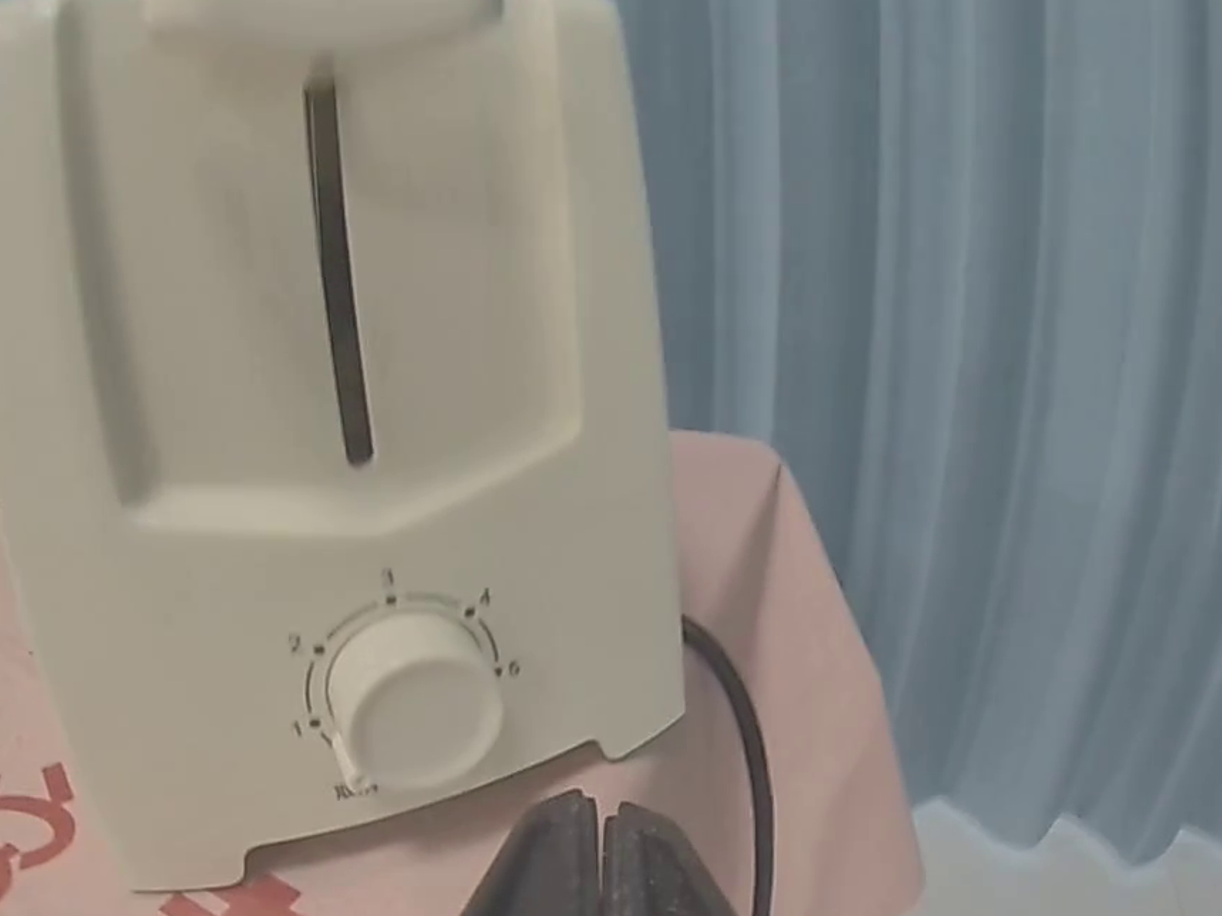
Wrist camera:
(1) Could a parallel gripper set to 5.7 cm close around the round knob?
(A) No
(B) Yes
Solution: B
(2) What's the depth of the round knob in this frame?
(A) 3.4 cm
(B) 11.7 cm
(C) 21.7 cm
(D) 6.3 cm
Solution: B
